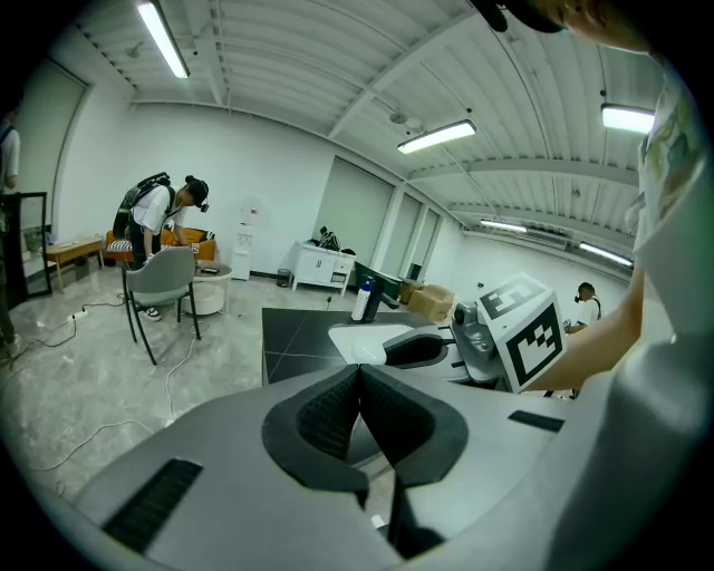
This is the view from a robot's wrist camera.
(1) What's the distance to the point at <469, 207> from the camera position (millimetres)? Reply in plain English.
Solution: Relative to the camera, the point at <469, 207> sits at a depth of 3749 millimetres.
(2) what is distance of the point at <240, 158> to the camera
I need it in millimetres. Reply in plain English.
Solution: The camera sees the point at <240, 158> at a depth of 2114 millimetres.
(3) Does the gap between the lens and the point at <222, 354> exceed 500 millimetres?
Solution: Yes.
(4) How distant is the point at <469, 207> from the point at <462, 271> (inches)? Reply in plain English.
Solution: The point at <462, 271> and the point at <469, 207> sit about 86.1 inches from each other.
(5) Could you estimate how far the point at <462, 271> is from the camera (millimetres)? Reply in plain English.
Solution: The depth of the point at <462, 271> is 5134 millimetres.
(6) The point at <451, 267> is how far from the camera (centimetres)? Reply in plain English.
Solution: Relative to the camera, the point at <451, 267> sits at a depth of 533.5 centimetres.
